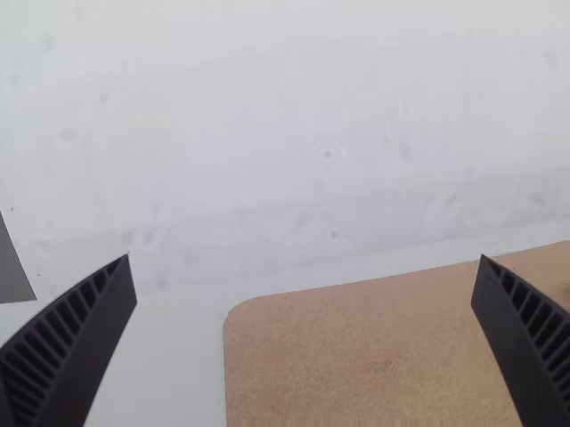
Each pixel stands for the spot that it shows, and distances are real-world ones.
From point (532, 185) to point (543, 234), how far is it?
1.181 ft

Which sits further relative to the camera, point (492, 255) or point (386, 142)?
point (386, 142)

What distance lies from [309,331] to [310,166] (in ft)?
1.243

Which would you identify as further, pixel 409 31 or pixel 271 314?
pixel 409 31

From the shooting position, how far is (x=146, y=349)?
421mm

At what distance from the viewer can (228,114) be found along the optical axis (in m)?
0.697

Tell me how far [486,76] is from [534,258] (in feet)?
1.207

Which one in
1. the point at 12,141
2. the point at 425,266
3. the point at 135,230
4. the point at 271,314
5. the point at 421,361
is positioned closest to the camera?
the point at 421,361

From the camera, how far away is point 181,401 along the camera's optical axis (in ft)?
1.198

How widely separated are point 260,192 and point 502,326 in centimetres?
66.9

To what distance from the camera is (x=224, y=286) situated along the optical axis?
0.499 m

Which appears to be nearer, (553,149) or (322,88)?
(322,88)

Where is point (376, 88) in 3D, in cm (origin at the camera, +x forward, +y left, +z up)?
(70.8, -10.3, 20.1)

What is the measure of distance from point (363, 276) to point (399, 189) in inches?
13.49

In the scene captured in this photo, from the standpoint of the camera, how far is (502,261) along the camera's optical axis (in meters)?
0.483

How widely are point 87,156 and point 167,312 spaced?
0.360 m

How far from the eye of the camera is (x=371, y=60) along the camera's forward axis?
0.685m

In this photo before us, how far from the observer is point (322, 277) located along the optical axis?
0.495 meters

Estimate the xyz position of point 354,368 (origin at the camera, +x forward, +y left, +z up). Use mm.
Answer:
(381, -38, -118)

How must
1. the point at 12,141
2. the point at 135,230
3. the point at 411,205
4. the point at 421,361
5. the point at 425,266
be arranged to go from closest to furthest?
1. the point at 421,361
2. the point at 425,266
3. the point at 12,141
4. the point at 135,230
5. the point at 411,205

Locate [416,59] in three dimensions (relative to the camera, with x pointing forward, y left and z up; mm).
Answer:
(691, -165, 247)

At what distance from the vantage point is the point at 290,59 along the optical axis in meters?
0.669

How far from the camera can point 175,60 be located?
2.107 feet
